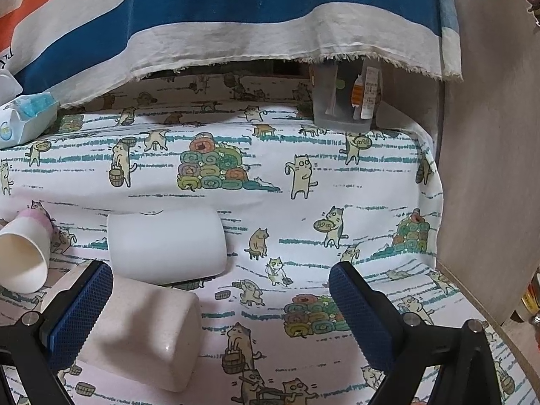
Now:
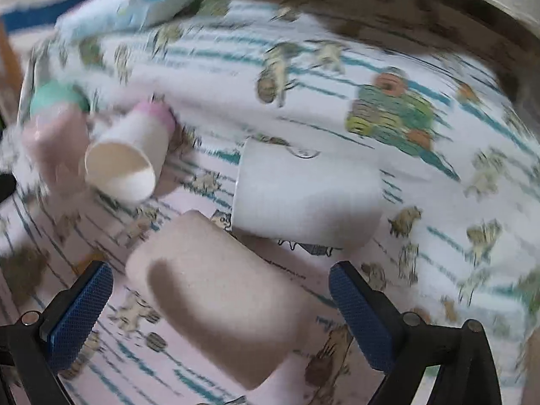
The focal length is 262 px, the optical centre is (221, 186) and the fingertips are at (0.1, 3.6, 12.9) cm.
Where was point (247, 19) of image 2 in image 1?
[97, 128]
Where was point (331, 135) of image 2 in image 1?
[170, 197]
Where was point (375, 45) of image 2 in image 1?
[191, 124]
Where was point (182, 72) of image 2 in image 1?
[54, 175]
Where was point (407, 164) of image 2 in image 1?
[236, 197]
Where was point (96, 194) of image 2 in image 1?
out of view
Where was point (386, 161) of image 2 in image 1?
[219, 202]
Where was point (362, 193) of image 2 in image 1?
[205, 229]
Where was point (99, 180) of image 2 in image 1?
[0, 276]
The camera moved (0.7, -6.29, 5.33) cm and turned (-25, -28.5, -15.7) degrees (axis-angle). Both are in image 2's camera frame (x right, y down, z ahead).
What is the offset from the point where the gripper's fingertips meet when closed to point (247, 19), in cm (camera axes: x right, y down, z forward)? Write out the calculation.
In image 1: (97, 128)
Lens distortion: too large to triangulate
Depth: about 24.8 cm
Right of the camera: about 2.9 cm
Down from the camera: about -18.7 cm
Offset = (right, down, depth) - fingertips = (2.9, -18.7, 24.8) - (0.1, 3.6, 12.9) = (2.8, -22.3, 11.9) cm
Would closing now pinch that exact spot? no
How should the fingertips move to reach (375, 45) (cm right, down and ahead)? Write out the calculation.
In image 1: (191, 124)
Lens distortion: too large to triangulate
Depth: about 17.6 cm
Right of the camera: about 13.5 cm
Down from the camera: about -12.4 cm
Offset = (right, down, depth) - fingertips = (13.5, -12.4, 17.6) - (0.1, 3.6, 12.9) = (13.4, -16.0, 4.7) cm
Would closing now pinch that exact spot? no
